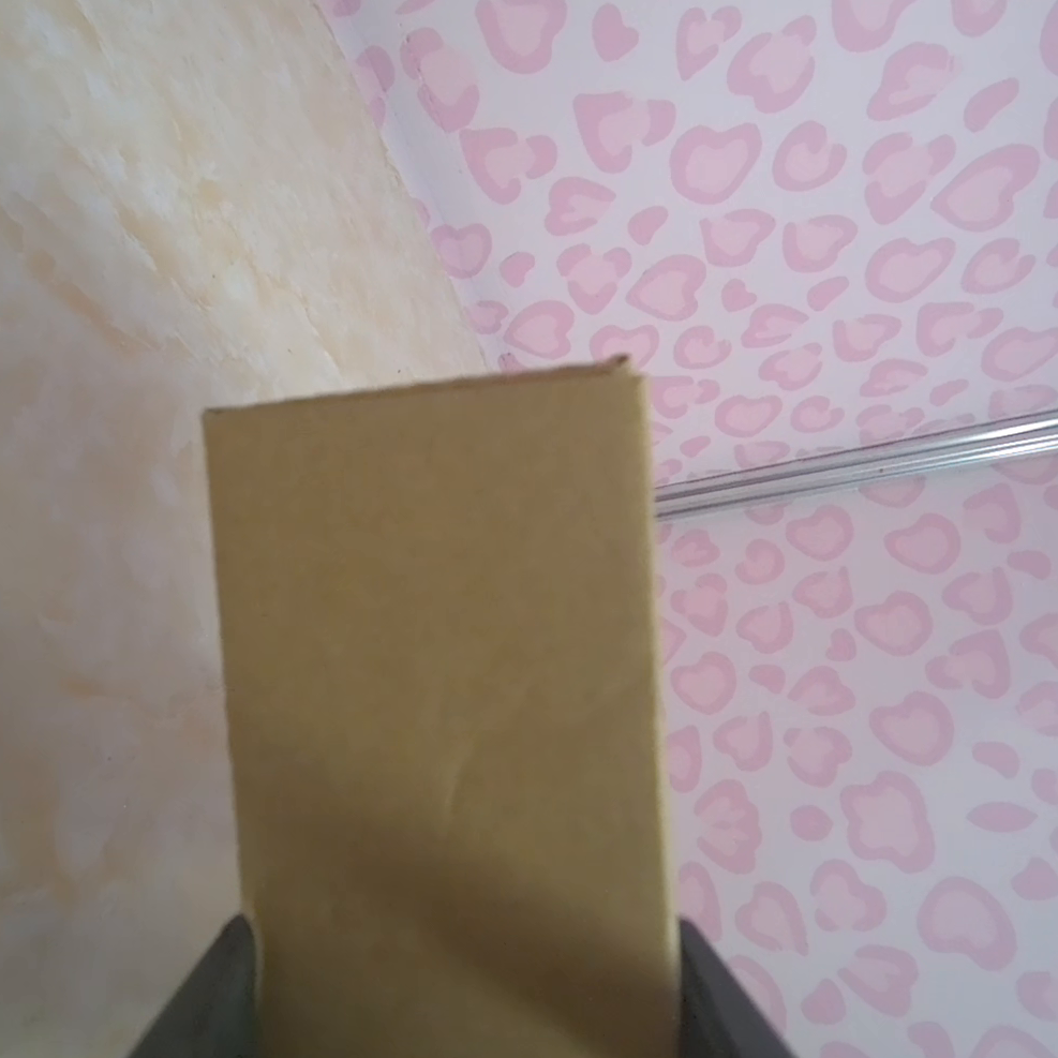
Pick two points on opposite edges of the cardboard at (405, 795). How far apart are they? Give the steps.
True span ≈ 4.9 cm
Edge pixels: (236, 809), (662, 776)
Span in pixels = √((662 - 236)² + (809 - 776)²) = 427 px
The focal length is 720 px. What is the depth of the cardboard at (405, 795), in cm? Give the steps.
Depth = focal length × true span / span in pixels = 720 × 4.9 / 427 = 8.3 cm
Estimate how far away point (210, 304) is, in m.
0.345
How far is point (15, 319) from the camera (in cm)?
24.7
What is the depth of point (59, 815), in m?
0.235
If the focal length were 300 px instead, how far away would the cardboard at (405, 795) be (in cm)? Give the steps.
Depth = focal length × true span / span in pixels = 300 × 4.9 / 427 = 3.4 cm
